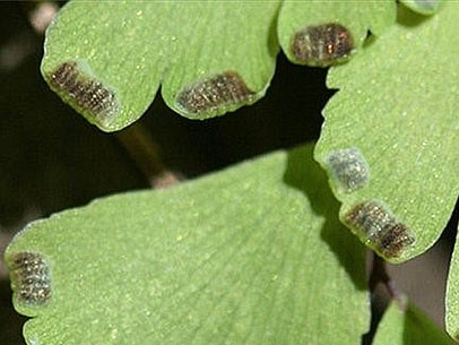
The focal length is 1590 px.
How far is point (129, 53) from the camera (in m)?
0.051
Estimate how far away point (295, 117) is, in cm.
6.8
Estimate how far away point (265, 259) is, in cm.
5.4
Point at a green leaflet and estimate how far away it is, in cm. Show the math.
Position in the image: (196, 303)
Endpoints: (26, 334), (362, 276)
Apparent size = √((362 − 26)² + (334 − 276)²) = 341 px
Physical size ≈ 1.1 cm
Distance from the camera = focal length × physical size / apparent size = 1590 × 1.1 / 341 = 5.1 cm
